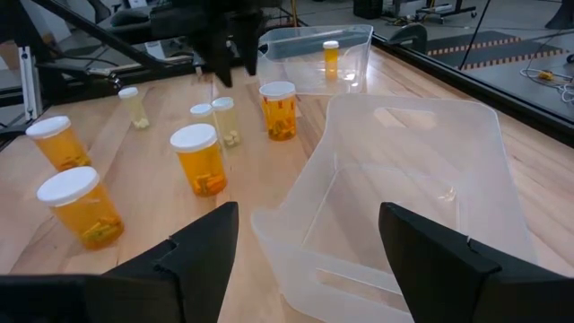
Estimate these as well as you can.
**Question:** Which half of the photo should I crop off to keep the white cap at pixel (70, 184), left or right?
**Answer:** Right.

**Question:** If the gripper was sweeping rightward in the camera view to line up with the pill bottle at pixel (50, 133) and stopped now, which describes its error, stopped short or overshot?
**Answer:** Overshot.

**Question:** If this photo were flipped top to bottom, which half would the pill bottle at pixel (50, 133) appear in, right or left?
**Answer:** Left.

